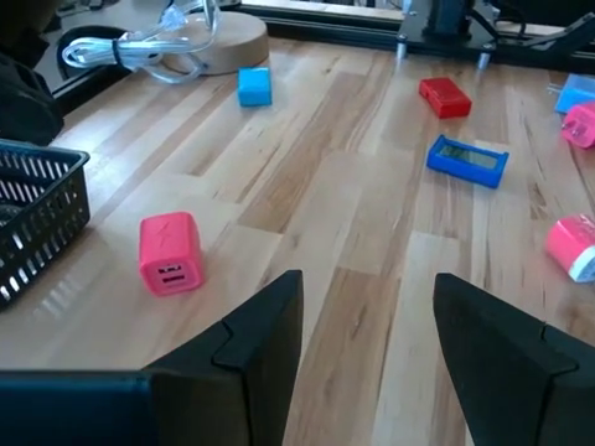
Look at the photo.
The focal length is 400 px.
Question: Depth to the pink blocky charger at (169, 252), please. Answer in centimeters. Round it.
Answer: Looks like 24 cm.

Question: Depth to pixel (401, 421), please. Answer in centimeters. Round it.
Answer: Looks like 19 cm.

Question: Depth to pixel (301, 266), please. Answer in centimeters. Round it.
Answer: Looks like 27 cm.

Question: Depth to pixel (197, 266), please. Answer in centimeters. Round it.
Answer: Looks like 25 cm.

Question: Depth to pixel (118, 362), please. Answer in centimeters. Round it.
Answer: Looks like 23 cm.

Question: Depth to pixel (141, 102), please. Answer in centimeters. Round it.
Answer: Looks like 45 cm.

